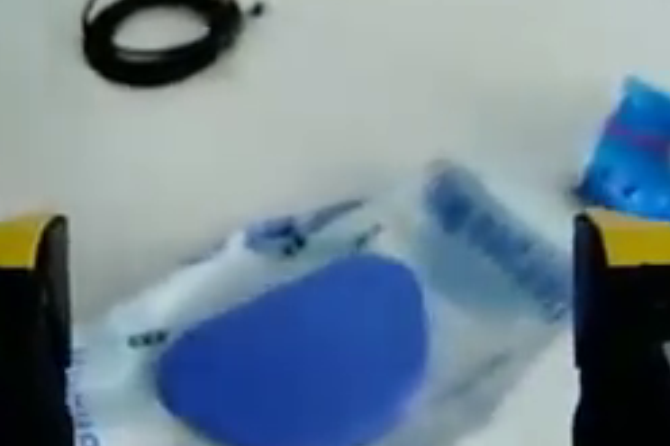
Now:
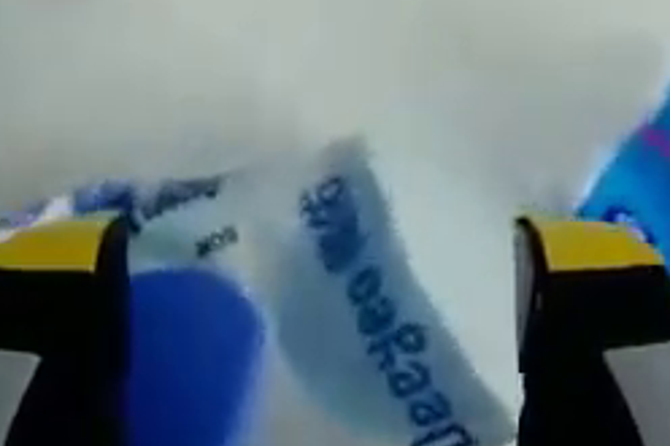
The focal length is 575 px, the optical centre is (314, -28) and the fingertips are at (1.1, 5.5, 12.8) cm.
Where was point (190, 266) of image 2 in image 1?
[352, 255]
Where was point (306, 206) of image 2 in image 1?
[428, 198]
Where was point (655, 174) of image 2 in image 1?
[624, 146]
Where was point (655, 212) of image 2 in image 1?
[631, 168]
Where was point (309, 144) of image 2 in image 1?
[405, 171]
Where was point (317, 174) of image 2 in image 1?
[429, 178]
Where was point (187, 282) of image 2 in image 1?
[351, 266]
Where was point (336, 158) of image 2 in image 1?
[438, 166]
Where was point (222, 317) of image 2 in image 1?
[386, 283]
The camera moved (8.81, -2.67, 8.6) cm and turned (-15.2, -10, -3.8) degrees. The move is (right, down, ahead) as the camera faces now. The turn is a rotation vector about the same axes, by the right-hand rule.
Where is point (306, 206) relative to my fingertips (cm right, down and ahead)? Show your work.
In image 1: (428, 198)
Lens distortion: significant, but it mostly cancels in the depth
Corrected for the turn = (428, 198) rotated by (15.2, 10, 3.8) degrees = (516, 51)
Shift in x = 516 - 306 = 210 px
Pixels from centre = 516 - 314 = 202 px
Depth = (focal length * move right - pixels from centre * move ahead) / shift = (575 * 8.81 - 202 * 8.6) / 210 = (5065.75 - 1737.2) / 210 = 3328.55 / 210 = 15.9 cm
Right of the camera: about -0.2 cm
Down from the camera: about 6.9 cm
From the fingertips = (right, down, depth) - fingertips = (-0.2, 6.9, 15.9) - (1.1, 5.5, 12.8) = (-1.3, 1.4, 3.1) cm
Would closing now pinch that exact spot? no
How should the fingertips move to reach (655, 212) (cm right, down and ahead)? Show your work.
In image 1: (631, 168)
Lens distortion: significant, but it mostly cancels in the depth
Corrected for the turn = (631, 168) rotated by (15.2, 10, 3.8) degrees = (742, 46)
Shift in y = 46 - 212 = -166 px
Pixels from centre = 46 - (-28) = 74 px
Depth = (focal length * move down - pixels from centre * move ahead) / shift = (575 * (-2.67) - 74 * 8.6) / (-166) = (-1535.25 - 636.4) / (-166) = -2171.65 / (-166) = 13.1 cm
Right of the camera: about 9.6 cm
Down from the camera: about 6.8 cm
From the fingertips = (right, down, depth) - fingertips = (9.6, 6.8, 13.1) - (1.1, 5.5, 12.8) = (8.5, 1.3, 0.3) cm
Would closing now pinch that exact spot? no
